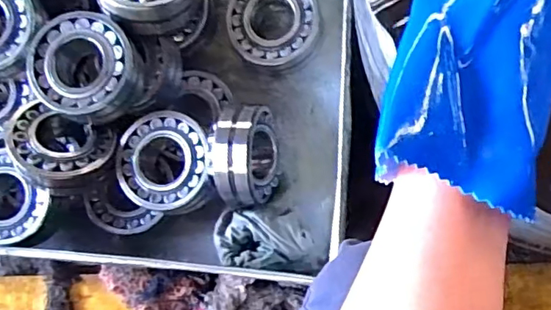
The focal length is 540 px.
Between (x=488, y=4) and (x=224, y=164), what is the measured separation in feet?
1.301

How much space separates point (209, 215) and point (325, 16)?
0.299 m

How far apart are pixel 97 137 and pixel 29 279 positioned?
34.4cm

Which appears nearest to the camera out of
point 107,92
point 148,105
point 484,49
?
point 484,49

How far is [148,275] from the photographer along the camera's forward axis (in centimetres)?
75.5

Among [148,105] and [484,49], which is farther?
[148,105]

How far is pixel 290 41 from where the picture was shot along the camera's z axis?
0.670 metres

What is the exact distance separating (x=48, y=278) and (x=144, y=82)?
0.391 meters

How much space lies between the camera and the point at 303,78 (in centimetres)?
71.7

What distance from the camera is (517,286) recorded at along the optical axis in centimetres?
73.4

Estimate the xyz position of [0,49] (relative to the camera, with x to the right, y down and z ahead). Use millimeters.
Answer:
(-295, -110, 640)

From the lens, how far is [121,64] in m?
0.609

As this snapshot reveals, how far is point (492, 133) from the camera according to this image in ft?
0.783

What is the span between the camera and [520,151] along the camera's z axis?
239 millimetres

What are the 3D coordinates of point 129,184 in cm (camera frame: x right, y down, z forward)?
(-16.3, 3.7, 63.5)

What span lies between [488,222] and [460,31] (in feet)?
0.295

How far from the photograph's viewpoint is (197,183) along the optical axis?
0.622m

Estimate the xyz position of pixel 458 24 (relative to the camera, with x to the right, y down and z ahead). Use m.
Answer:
(0.079, -0.055, 0.234)

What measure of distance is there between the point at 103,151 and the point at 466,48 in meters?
0.487

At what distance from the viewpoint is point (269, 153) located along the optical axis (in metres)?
0.680

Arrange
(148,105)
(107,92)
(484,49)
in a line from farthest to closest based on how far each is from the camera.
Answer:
(148,105) → (107,92) → (484,49)
